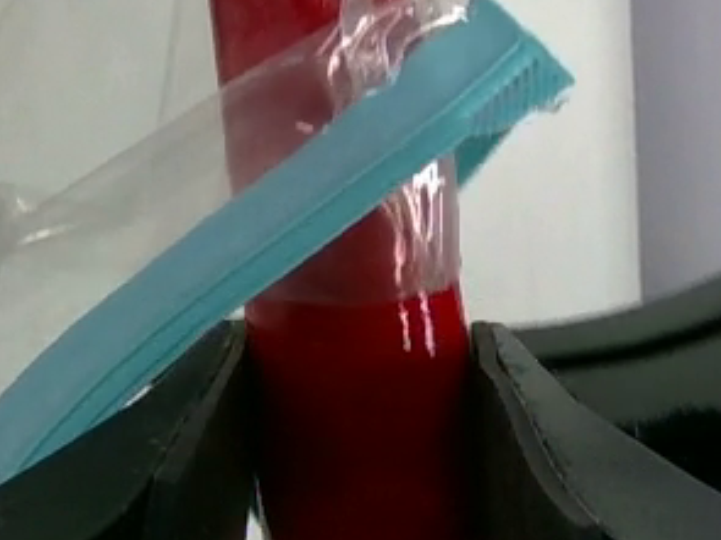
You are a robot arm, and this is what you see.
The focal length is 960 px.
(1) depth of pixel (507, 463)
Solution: 10.4 centimeters
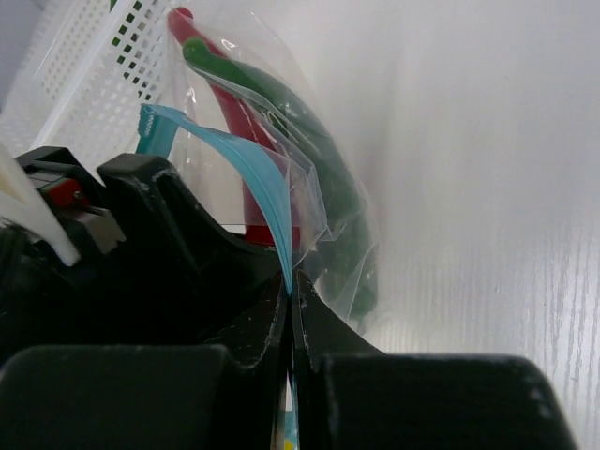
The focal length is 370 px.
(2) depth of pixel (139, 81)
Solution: 32.7 centimeters
